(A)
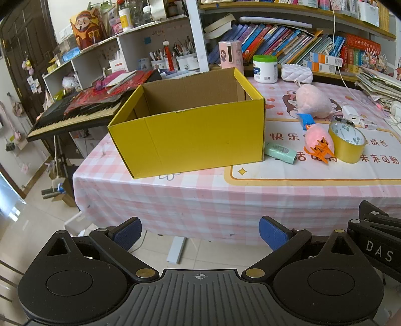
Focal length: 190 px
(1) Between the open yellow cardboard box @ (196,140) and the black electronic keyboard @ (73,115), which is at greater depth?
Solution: Farther: the black electronic keyboard
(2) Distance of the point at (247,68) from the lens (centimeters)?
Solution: 65.6 cm.
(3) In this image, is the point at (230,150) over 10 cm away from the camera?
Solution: yes
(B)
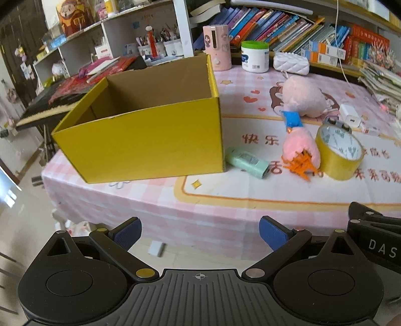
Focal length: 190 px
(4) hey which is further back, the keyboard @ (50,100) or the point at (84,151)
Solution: The keyboard @ (50,100) is more distant.
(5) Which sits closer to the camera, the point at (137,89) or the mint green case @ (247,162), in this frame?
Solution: Looks like the mint green case @ (247,162).
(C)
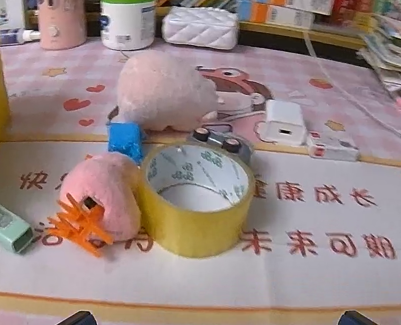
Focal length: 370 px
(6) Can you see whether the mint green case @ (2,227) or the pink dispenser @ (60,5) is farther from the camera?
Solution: My answer is the pink dispenser.
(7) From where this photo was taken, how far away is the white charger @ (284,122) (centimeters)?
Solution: It's roughly 39.0 cm from the lens.
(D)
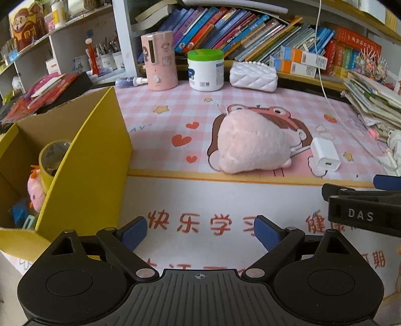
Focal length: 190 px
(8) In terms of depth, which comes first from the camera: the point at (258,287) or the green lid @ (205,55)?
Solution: Should be the point at (258,287).
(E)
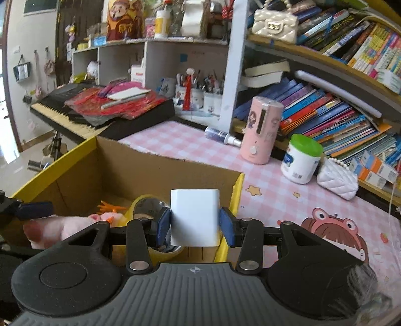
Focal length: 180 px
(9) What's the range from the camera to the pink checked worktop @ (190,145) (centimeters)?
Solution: Around 52.0 cm.
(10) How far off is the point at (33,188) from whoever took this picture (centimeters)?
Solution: Its depth is about 16.9 cm.
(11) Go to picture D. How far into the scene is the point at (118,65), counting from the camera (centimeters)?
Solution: The point at (118,65) sits about 64.6 cm away.
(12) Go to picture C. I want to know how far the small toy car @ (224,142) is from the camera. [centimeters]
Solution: Looks like 31.2 cm.
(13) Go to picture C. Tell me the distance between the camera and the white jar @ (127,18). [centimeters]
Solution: It's about 57.0 cm away.
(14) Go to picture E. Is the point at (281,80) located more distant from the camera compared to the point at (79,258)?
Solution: yes
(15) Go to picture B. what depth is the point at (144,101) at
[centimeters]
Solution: Roughly 39.4 cm from the viewpoint.
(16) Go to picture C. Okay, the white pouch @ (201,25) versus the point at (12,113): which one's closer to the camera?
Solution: The point at (12,113) is the nearer one.
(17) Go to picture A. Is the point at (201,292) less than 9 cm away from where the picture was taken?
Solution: yes
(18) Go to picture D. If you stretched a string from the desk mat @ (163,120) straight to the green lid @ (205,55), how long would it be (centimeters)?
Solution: approx 19.2 cm
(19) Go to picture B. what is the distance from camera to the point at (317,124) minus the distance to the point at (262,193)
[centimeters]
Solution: Roughly 8.4 cm farther from the camera.
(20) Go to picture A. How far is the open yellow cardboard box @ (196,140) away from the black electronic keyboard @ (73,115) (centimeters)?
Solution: roughly 76.9 cm
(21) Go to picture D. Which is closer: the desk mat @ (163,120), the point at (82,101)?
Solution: The point at (82,101).
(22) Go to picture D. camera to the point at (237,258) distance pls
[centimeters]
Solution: Roughly 18.2 cm.
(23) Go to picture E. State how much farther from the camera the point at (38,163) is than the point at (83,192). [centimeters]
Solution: Something like 84.4 cm.
